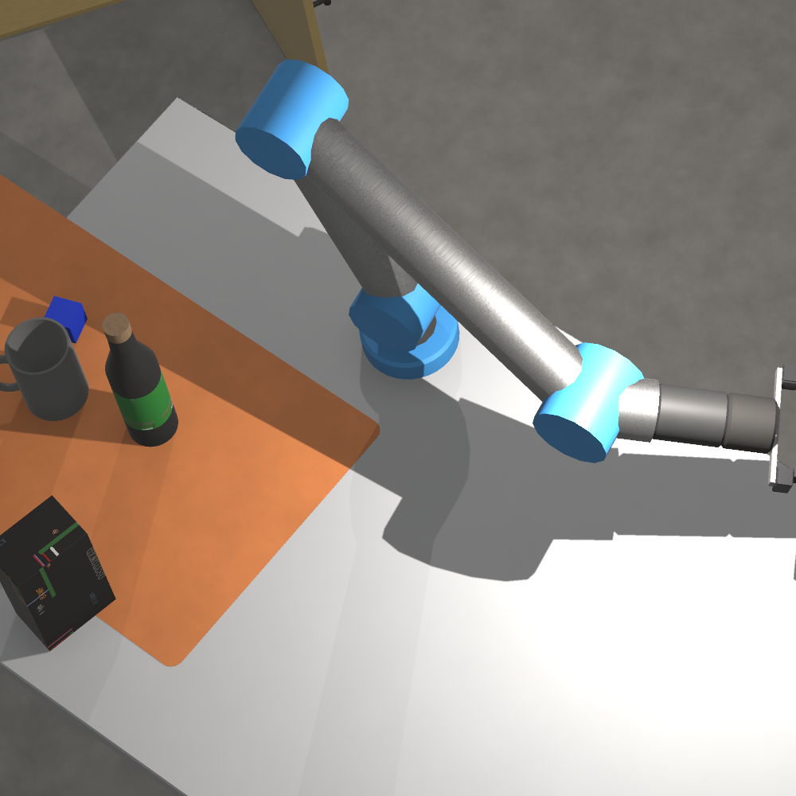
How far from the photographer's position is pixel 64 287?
149.05 inches

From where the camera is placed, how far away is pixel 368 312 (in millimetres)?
3577

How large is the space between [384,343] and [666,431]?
42.1cm

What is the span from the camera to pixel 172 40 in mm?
4962

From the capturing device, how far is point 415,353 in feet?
11.963

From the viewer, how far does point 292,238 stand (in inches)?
148.98

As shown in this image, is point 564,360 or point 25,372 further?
point 25,372

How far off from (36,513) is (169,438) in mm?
267

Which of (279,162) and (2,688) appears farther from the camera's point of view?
(2,688)

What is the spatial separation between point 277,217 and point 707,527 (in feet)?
2.187

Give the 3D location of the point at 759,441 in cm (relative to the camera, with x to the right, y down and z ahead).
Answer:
(38.5, 4.6, 335.4)

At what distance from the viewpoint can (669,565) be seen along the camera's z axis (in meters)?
3.517

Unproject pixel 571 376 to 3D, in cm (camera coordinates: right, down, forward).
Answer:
(18.4, -2.3, 333.8)

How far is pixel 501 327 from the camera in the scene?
3.341 m

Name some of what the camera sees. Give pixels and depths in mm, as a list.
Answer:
- box (52,573): 3435 mm

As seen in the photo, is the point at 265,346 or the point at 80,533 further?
the point at 265,346

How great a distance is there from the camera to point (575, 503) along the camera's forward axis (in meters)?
3.568

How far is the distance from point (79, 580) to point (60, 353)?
1.103 ft
